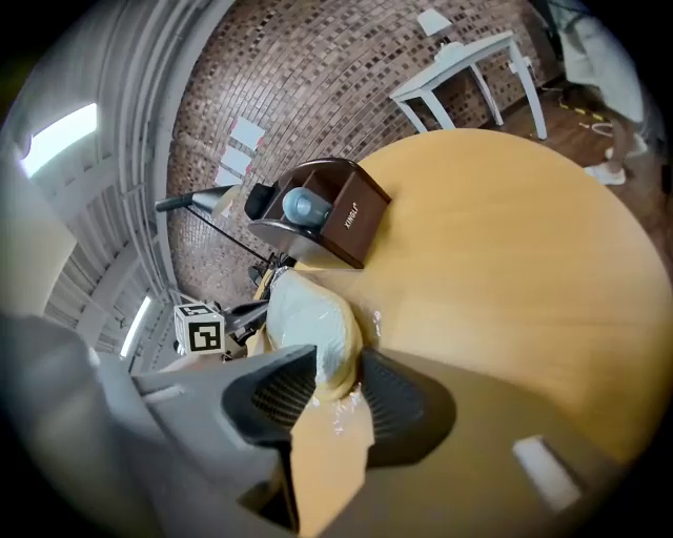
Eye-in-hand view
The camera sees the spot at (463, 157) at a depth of 11.1 centimeters.
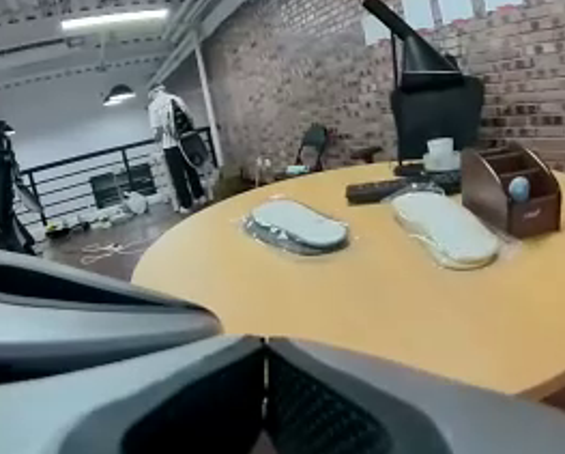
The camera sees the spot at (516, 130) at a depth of 151.8 centimeters.
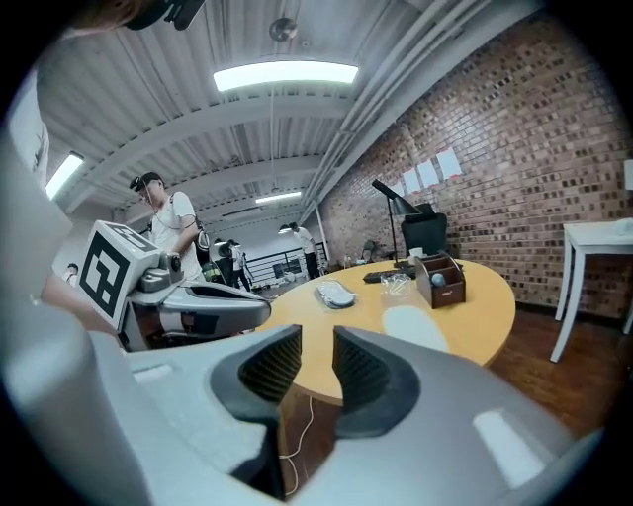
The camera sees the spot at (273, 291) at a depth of 392.9 centimeters.
